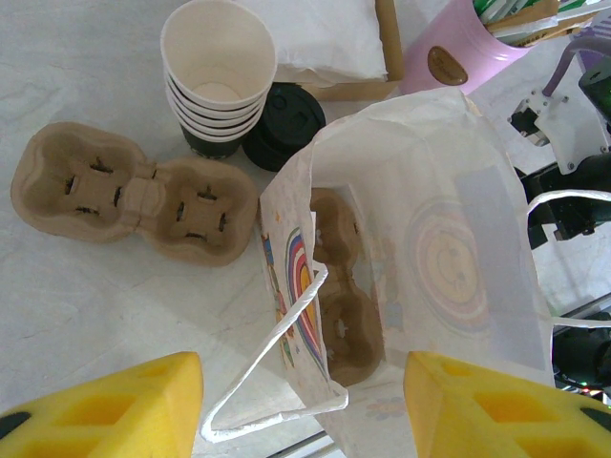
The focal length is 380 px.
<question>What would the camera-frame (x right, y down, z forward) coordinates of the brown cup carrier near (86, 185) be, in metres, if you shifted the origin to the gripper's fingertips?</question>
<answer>(-0.220, -0.081, 0.288)</answer>
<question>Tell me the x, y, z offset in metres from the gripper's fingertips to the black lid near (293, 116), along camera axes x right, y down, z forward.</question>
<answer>(-0.008, -0.160, 0.318)</answer>
